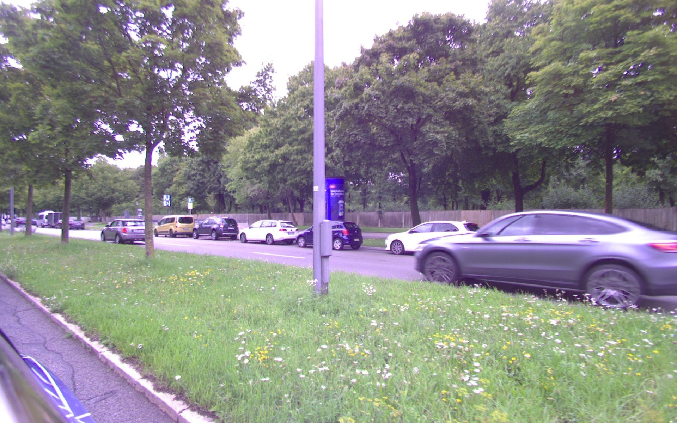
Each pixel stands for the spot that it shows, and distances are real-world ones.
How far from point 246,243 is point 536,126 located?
16876 mm

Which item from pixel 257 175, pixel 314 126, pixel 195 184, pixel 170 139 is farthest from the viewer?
pixel 195 184

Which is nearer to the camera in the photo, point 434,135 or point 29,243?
point 434,135

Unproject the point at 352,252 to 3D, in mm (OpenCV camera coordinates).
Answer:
(909, 1942, 16767)

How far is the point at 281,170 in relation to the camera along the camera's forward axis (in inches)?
1082

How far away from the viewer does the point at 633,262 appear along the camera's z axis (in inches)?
209

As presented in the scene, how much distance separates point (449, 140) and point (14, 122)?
626 inches

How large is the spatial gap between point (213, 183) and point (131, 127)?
61.5m

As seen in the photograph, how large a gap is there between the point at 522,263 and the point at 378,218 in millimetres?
34272

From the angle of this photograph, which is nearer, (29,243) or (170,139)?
(170,139)

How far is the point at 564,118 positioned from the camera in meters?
12.3

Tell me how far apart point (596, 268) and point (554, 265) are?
22.7 inches

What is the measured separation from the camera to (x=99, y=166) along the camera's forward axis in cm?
6411

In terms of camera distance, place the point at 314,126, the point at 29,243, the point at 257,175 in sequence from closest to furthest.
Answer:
the point at 314,126
the point at 29,243
the point at 257,175

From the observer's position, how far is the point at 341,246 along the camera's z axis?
56.0 ft

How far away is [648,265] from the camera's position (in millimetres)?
5220

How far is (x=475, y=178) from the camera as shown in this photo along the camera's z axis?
2266cm

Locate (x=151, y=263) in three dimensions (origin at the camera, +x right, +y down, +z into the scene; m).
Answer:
(-4.35, 1.23, 8.43)

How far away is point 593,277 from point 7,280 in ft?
37.9

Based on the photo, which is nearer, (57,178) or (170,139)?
(170,139)

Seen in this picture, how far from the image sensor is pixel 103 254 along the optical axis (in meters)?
12.2

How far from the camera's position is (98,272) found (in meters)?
7.90

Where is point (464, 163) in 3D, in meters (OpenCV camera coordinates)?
(7.60, -2.66, 20.46)
